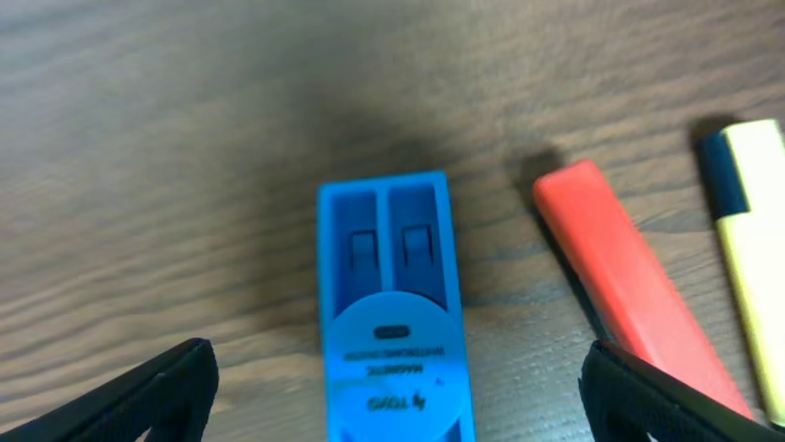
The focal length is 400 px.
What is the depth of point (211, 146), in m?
0.19
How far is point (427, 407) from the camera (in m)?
0.14
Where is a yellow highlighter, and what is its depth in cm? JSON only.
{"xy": [742, 152], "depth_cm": 14.6}
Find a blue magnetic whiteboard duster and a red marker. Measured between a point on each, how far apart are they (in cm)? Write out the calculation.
Blue magnetic whiteboard duster: pixel (396, 368), depth ~ 13.8 cm
Red marker: pixel (647, 317), depth ~ 12.3 cm
Gap in the image plane ~ 8.1 cm
Depth gap = 13.8 - 12.3 = 1.5 cm
Straight-line distance = sqrt(gap in the image plane**2 + depth gap**2) = sqrt(8.1**2 + 1.5**2) = 8.2 cm
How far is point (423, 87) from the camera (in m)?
0.18
